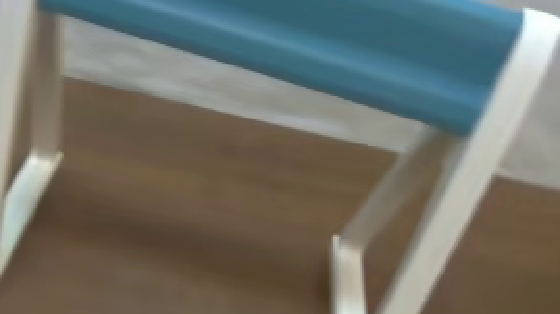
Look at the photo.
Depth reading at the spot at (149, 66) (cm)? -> around 67.1 centimetres
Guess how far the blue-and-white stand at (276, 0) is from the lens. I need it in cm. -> around 35.1 centimetres
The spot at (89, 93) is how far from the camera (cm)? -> around 65.0 centimetres
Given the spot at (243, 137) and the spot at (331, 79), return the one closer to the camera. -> the spot at (331, 79)
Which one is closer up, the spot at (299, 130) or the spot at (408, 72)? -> the spot at (408, 72)
